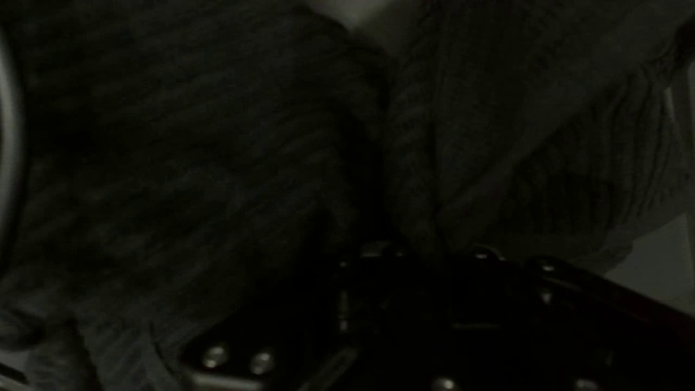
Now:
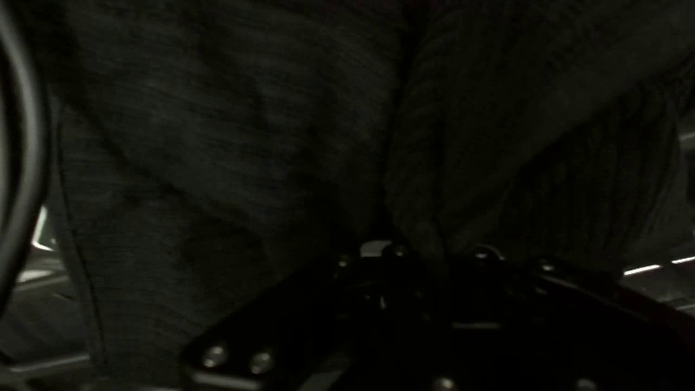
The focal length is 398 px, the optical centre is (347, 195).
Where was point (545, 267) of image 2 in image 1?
on the gripper
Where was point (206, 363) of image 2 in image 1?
on the gripper
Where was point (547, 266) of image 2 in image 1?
on the gripper
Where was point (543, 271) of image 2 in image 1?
on the gripper
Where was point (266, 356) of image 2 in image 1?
on the gripper
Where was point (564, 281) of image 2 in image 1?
on the gripper
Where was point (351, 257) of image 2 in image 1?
on the gripper
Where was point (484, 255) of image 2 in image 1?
on the gripper
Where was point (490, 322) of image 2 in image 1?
on the gripper
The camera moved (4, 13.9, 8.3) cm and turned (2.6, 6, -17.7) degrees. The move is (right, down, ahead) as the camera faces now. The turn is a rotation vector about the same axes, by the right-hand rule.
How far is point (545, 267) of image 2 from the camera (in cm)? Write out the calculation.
Match in image 1: it moves with the camera, so can't triangulate
Depth ~ 11.9 cm
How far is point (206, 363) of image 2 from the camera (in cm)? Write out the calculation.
Match in image 1: it moves with the camera, so can't triangulate
Depth ~ 8.0 cm
